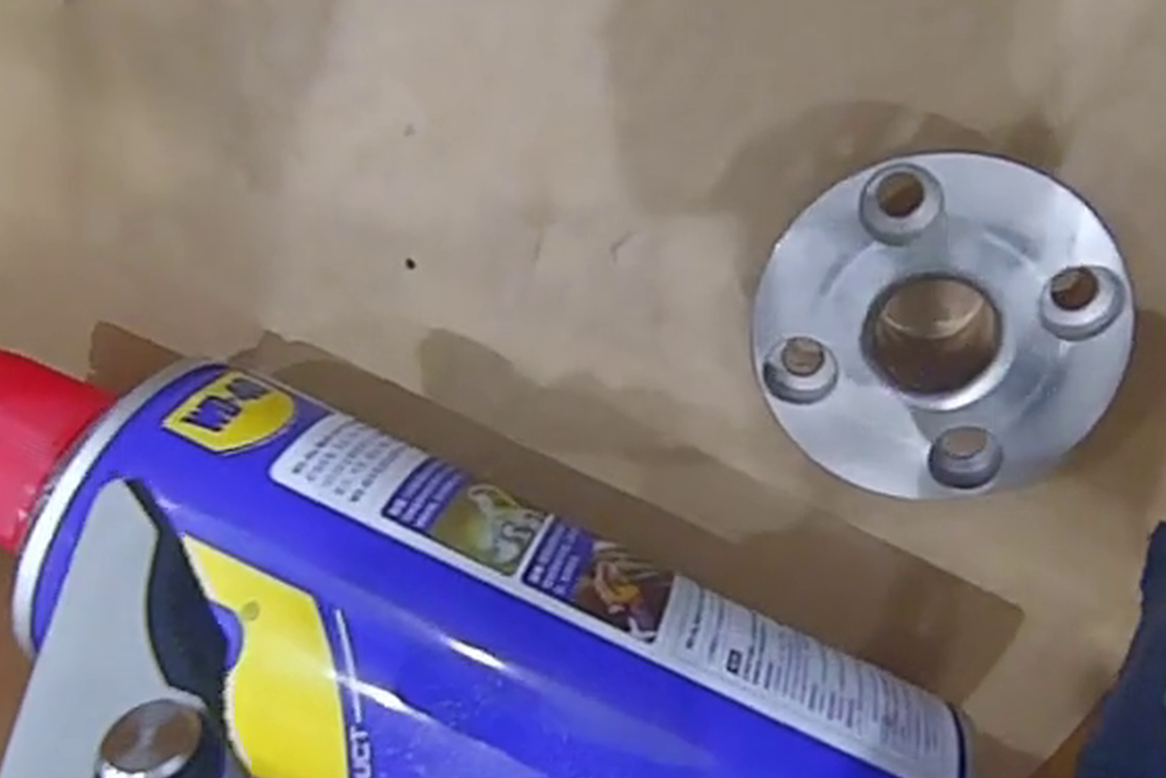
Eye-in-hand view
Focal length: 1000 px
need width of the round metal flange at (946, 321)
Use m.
Roughly 0.056 m.
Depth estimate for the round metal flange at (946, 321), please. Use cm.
That's 15.1 cm.
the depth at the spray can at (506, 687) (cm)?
The camera is 15.3 cm from the spray can at (506, 687).
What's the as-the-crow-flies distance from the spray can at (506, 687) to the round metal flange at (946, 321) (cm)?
8.8 cm
